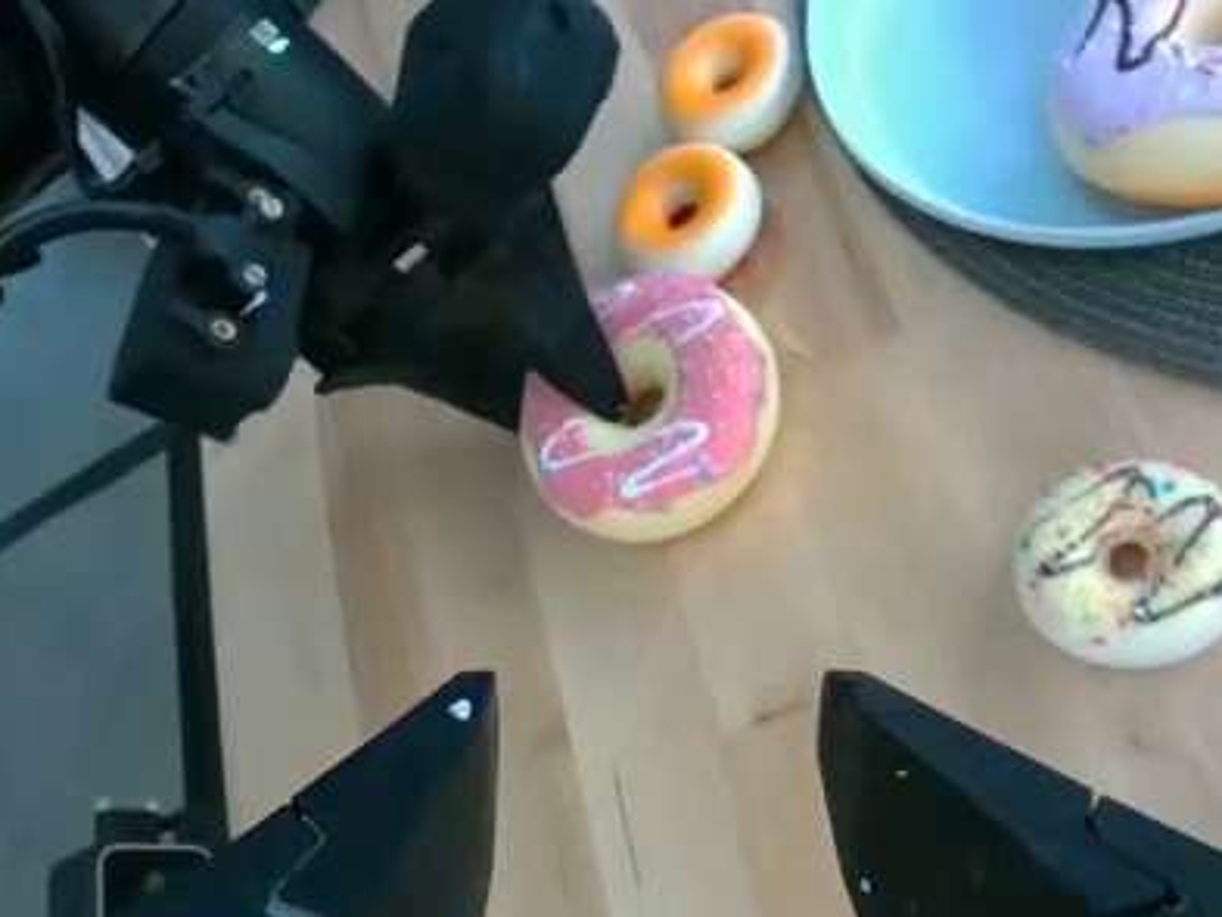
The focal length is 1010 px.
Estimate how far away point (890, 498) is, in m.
0.276
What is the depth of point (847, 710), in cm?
9.7
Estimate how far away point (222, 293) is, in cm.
21.9
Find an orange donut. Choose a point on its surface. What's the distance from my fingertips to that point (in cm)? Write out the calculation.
Where the fingertips would meet: pixel (680, 730), depth: about 10.9 cm
Orange donut: pixel (688, 219), depth: about 32.0 cm
Forward = object depth - fingertip depth = 32.0 - 10.9 = 21.1 cm
Right of the fingertips: about 2.3 cm
Down from the fingertips: about -12.6 cm
Total distance = sqrt(forward^2 + right^2 + down^2) = sqrt(21.1^2 + 2.3^2 + (-12.6)^2) = 24.7 cm
